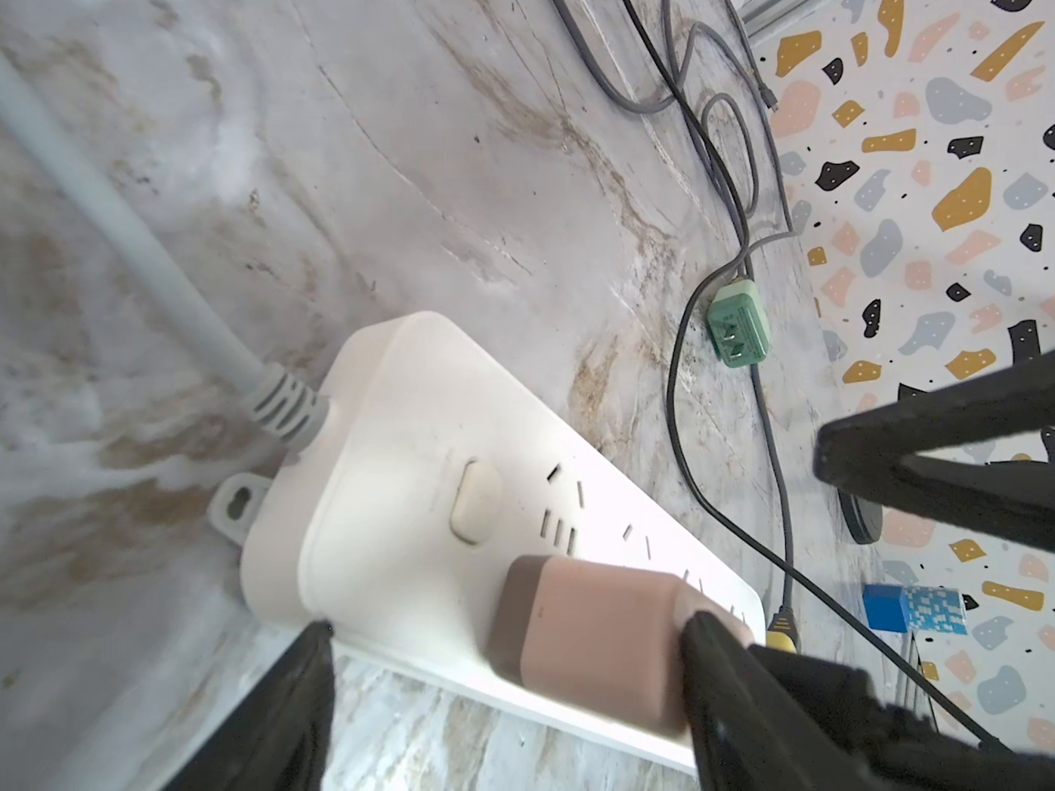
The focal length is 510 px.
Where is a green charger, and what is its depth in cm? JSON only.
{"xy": [737, 320], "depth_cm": 31.5}
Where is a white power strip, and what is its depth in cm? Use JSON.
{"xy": [354, 556], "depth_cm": 9.5}
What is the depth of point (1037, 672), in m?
0.589
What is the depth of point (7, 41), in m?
0.101
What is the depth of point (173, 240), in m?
0.115
